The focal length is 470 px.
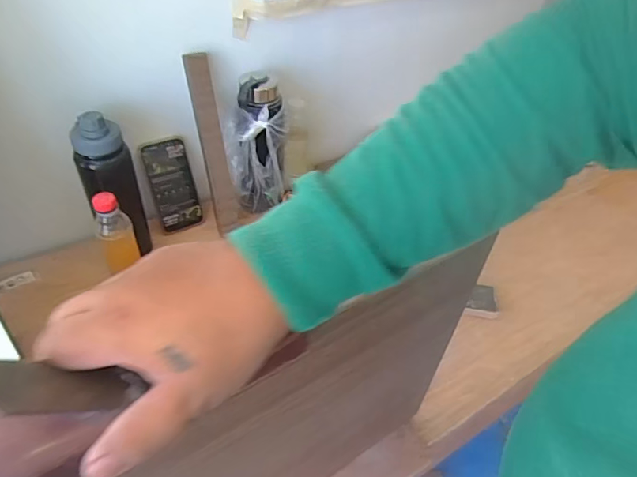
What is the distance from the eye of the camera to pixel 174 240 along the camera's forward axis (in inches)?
34.28

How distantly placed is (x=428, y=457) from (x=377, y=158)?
50.1 centimetres

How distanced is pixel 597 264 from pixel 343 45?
0.64m

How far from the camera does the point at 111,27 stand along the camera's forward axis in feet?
2.54

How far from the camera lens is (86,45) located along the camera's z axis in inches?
31.39

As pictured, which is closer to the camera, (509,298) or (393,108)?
(509,298)

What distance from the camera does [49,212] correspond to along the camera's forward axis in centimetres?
89.6

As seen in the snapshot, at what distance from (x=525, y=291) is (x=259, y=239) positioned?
0.70 m

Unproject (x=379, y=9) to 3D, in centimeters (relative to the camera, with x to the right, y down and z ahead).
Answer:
(11.4, -42.5, 86.8)

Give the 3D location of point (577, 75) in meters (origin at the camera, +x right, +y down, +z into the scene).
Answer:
(0.136, -0.086, 0.246)

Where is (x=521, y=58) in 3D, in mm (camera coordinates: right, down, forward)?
(111, -99, 255)

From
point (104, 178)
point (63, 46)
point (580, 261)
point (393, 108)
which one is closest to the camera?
point (104, 178)

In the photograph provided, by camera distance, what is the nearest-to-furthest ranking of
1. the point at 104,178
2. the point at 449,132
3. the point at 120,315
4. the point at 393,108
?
1. the point at 120,315
2. the point at 449,132
3. the point at 104,178
4. the point at 393,108

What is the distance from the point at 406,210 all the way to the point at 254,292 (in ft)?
0.29

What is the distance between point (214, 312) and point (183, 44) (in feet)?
2.28

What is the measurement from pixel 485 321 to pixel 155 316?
662 mm

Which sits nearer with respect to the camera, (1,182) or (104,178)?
(104,178)

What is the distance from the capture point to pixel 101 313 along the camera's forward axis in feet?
0.73

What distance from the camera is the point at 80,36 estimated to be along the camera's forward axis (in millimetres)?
787

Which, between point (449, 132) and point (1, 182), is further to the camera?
point (1, 182)

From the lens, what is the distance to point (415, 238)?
253 millimetres

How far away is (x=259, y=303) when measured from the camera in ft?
0.76

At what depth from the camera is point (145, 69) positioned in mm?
827
